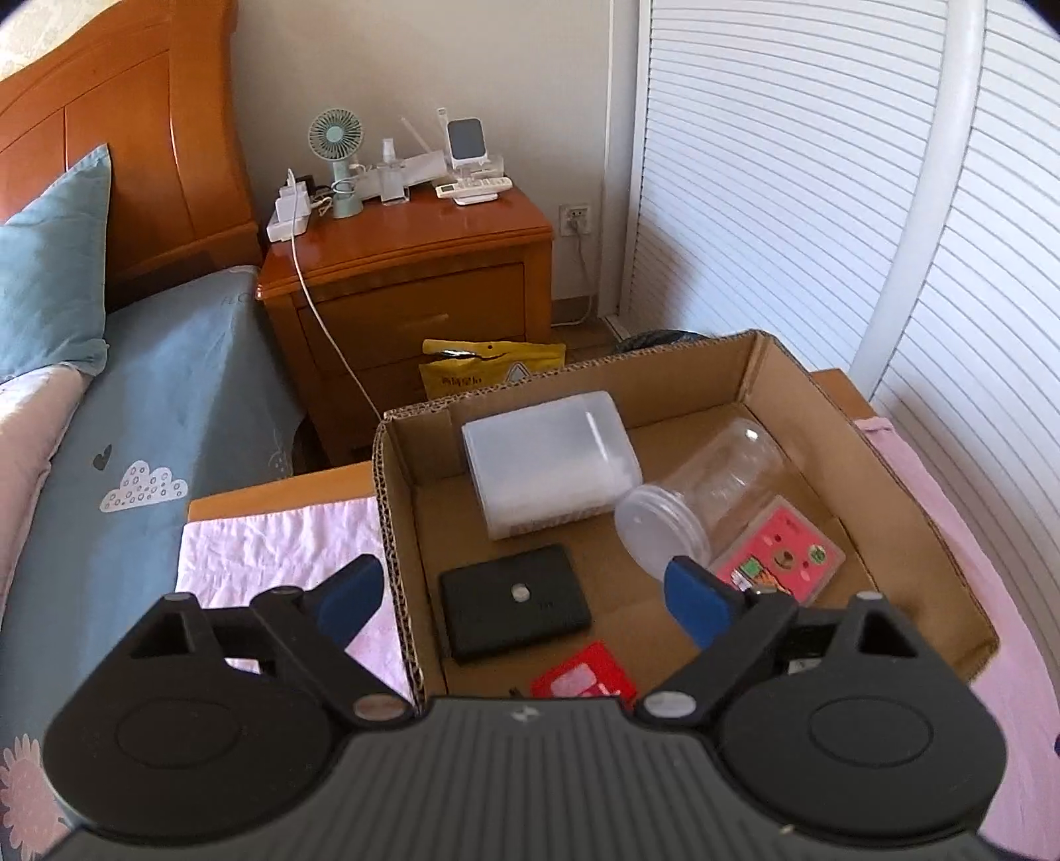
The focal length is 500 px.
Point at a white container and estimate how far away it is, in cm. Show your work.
Position in the image: (557, 461)
Opposite edges: (474, 483), (630, 444)
Size in pixels = sqrt((630 - 474)^2 + (483 - 444)^2) = 161 px
True size: about 8.2 cm
Depth = focal length * true size / size in pixels = 500 * 8.2 / 161 = 25.5 cm
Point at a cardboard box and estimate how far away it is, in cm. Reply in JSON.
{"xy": [671, 396], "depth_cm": 30.6}
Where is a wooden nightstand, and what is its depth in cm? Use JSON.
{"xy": [424, 267], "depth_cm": 70.4}
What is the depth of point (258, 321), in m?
0.683
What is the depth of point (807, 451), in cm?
27.4
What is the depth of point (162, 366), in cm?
55.0
